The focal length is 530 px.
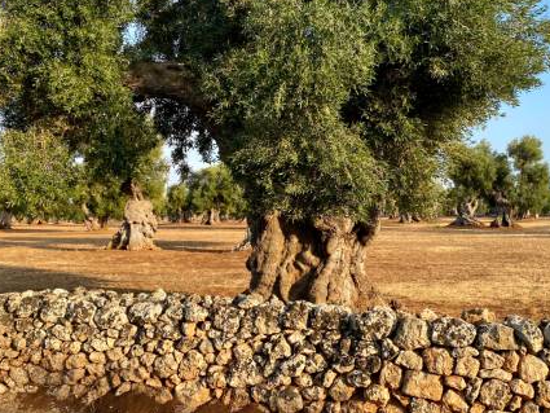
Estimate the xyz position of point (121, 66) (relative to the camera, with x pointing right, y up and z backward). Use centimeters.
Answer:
(-363, 330, -1236)

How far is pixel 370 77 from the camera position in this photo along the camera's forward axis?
32.7 feet

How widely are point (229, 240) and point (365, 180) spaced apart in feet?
150

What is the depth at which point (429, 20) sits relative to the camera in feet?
34.0

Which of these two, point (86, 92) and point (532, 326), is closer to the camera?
point (532, 326)

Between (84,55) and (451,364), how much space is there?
31.1ft

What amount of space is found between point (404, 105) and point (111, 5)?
6953 mm

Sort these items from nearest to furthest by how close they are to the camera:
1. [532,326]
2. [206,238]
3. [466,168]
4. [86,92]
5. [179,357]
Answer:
[532,326], [179,357], [86,92], [206,238], [466,168]

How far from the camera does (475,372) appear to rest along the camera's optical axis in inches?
294

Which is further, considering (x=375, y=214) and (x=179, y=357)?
(x=375, y=214)

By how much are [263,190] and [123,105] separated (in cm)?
391

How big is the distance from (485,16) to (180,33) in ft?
25.2

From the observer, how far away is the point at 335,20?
380 inches

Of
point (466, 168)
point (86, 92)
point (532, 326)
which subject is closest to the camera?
point (532, 326)

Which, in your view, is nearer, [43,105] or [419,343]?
[419,343]

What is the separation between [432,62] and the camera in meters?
10.3

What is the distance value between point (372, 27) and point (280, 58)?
1.99 metres

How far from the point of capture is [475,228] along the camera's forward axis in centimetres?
7477

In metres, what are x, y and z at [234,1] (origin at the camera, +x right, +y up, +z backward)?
(-0.91, 4.66, -11.83)

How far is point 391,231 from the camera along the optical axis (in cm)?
7427

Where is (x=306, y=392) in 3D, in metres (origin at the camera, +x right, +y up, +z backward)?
(0.47, -2.83, -8.27)

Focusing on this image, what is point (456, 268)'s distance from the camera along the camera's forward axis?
26.6 metres

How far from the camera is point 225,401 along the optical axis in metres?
8.67
